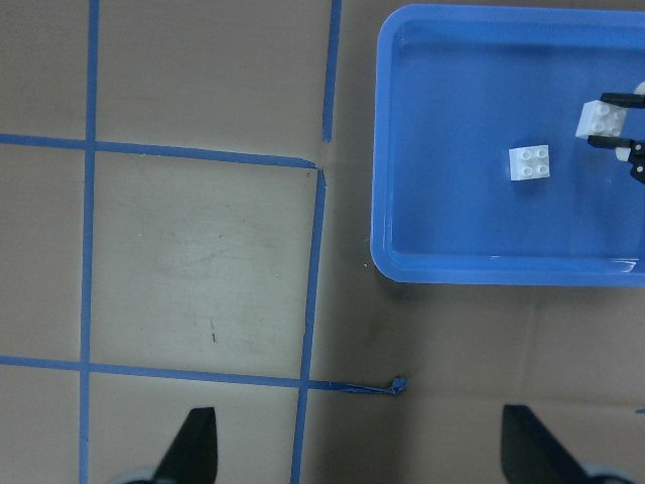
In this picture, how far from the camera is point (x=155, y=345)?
roughly 50.9 centimetres

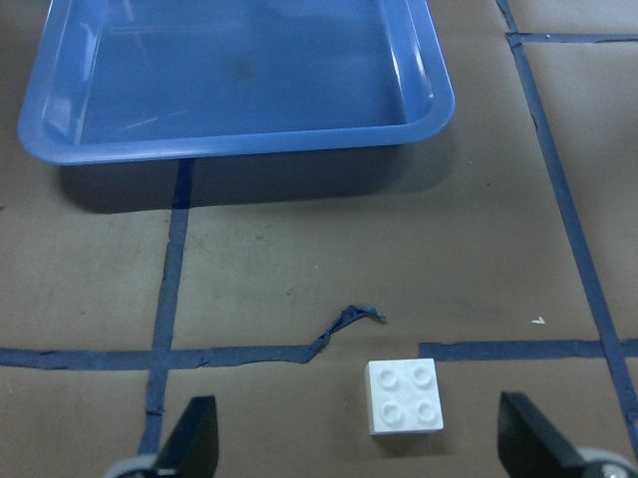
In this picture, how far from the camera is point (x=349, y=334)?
roughly 25.0 centimetres

